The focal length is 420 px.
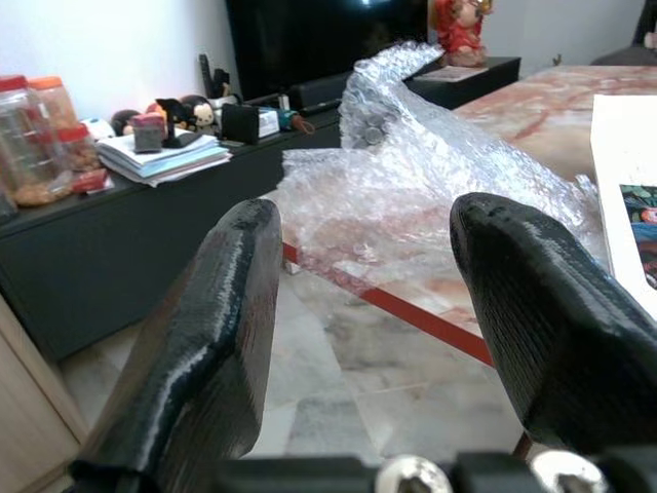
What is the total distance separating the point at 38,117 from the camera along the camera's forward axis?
0.895 metres

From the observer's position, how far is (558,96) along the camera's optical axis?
0.687 m

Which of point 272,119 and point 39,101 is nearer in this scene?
point 39,101

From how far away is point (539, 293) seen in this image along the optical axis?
6.3 cm

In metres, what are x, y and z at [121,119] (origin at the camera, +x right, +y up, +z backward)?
(-0.587, 0.345, -1.196)

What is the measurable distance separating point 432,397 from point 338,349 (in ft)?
0.981

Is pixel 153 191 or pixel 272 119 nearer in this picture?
pixel 153 191

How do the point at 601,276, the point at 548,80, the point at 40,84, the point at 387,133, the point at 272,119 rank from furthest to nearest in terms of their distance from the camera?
1. the point at 272,119
2. the point at 40,84
3. the point at 548,80
4. the point at 387,133
5. the point at 601,276

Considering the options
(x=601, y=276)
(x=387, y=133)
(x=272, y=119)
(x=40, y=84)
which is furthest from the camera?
(x=272, y=119)

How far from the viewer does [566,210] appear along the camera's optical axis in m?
0.284

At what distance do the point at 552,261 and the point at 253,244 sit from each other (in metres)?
0.047

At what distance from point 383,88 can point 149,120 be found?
0.917 meters

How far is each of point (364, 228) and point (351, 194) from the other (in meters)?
0.028

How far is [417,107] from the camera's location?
0.259m

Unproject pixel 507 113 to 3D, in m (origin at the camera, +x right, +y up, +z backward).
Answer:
(0.265, 0.189, -0.624)

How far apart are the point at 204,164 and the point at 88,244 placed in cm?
31.2

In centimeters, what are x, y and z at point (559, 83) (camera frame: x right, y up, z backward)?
(42.2, 28.7, -76.9)

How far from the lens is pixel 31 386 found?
0.812 meters

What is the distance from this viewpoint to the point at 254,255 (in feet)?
0.224

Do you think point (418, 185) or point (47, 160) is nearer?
point (418, 185)

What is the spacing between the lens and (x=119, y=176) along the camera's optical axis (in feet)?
3.325

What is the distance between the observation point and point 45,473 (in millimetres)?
897

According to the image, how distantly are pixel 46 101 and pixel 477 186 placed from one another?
40.64 inches
